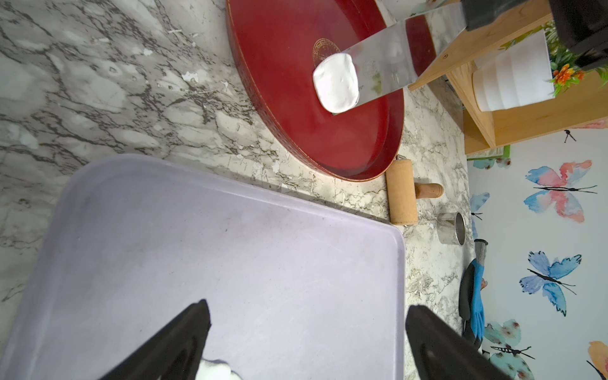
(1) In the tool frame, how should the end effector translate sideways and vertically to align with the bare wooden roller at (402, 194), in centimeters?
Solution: Move 14.7 centimeters to the right and 6.1 centimeters down.
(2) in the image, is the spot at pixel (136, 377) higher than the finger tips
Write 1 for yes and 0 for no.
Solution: 0.
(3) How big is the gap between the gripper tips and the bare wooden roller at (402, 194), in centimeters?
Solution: roughly 28.0 centimeters
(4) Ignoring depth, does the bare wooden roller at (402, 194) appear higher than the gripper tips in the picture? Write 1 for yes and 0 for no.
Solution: 1.
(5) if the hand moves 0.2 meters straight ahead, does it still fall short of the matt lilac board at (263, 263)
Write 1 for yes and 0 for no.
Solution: 0
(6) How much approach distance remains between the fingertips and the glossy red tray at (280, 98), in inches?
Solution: Estimated 7.3 inches.
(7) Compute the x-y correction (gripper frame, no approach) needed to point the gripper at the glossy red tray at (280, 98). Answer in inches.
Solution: To line the gripper up with the glossy red tray at (280, 98) in its own frame, it should move 1.1 inches to the left and 2.7 inches up.
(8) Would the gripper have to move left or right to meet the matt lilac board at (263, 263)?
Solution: My answer: left.
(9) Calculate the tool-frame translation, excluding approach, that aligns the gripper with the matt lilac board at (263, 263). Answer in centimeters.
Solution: To center the matt lilac board at (263, 263) on the tool axis, the gripper moves 4.0 centimeters to the left and 5.6 centimeters down.
